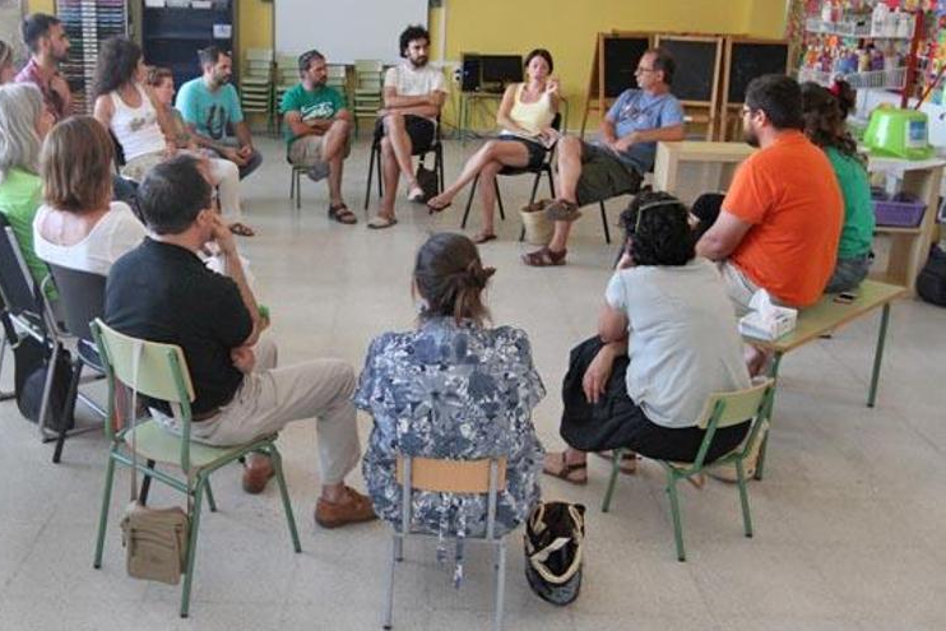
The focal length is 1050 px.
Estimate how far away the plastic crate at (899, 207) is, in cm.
501.6
